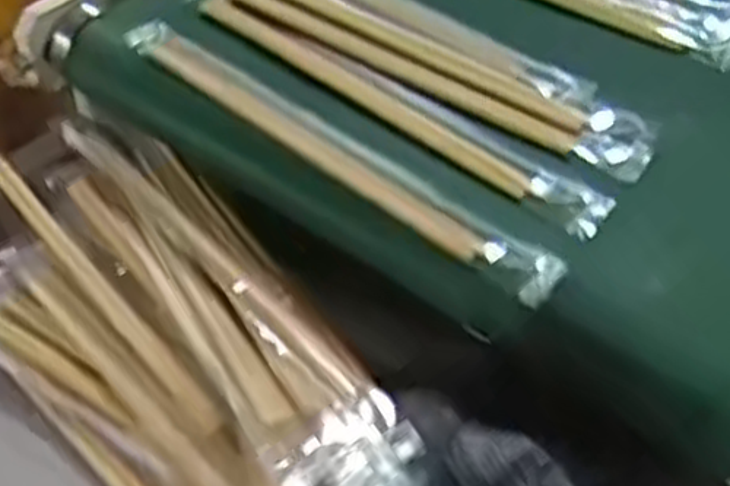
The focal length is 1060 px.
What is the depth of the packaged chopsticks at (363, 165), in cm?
48.3
